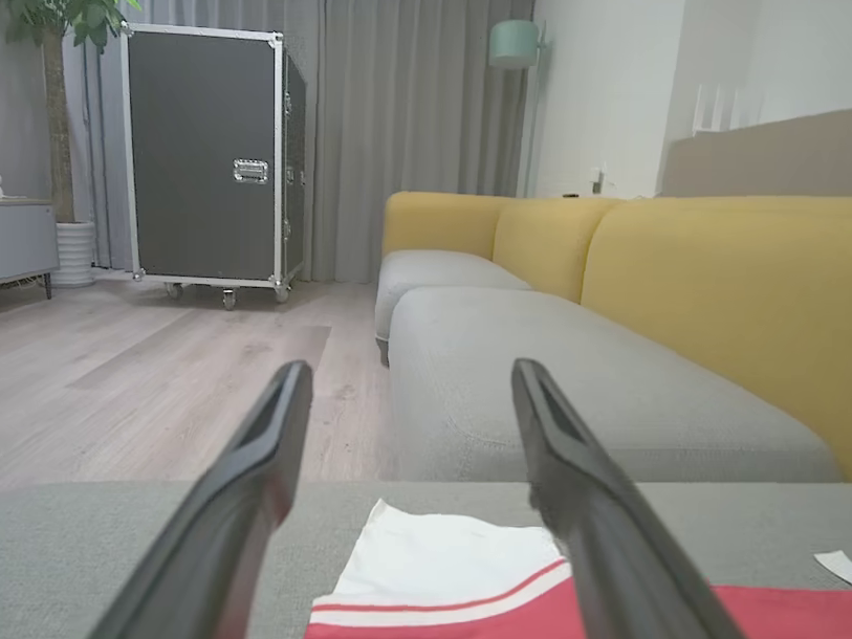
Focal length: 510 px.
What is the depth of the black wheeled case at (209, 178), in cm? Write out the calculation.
True span: about 117.4 cm
Endpoints: (208, 285), (212, 28)
Apparent span = sqrt((212 - 208)^2 + (285 - 28)^2) = 257 px
Distance from the camera = focal length * true span / apparent span = 510 * 117.4 / 257 = 233.0 cm
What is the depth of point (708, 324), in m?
1.04
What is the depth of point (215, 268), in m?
2.54
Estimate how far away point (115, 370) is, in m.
1.69
